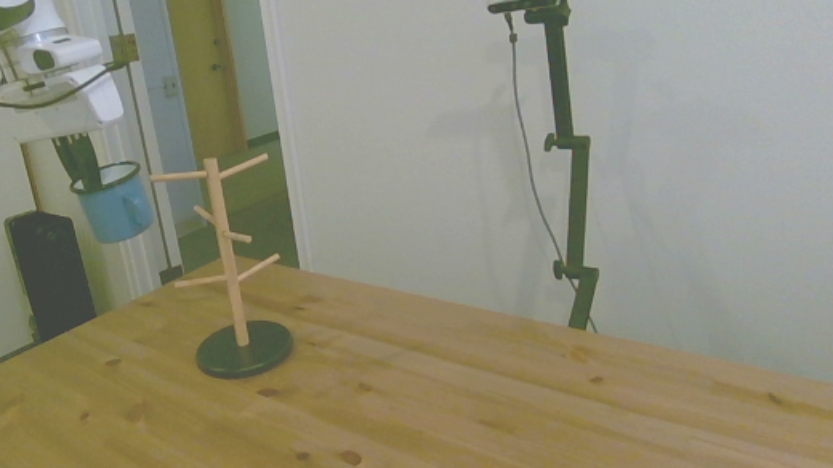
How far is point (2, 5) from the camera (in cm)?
67.0
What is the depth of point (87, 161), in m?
0.812
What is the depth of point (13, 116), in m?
0.835
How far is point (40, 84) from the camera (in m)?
0.764
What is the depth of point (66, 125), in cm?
77.9
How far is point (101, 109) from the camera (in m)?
0.739
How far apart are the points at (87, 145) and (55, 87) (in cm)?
8.4
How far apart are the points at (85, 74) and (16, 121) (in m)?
0.172
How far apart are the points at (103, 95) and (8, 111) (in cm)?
18.4
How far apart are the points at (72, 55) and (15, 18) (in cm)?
6.9
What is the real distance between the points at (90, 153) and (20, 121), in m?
0.108
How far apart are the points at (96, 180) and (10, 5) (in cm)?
24.1
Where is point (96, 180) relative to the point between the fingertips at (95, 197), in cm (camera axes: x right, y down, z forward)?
0.6, -2.3, -1.0
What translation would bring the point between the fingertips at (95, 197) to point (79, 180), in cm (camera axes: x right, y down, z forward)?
-1.5, -2.3, -1.5
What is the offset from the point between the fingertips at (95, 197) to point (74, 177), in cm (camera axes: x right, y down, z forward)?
-2.3, -2.7, -1.3
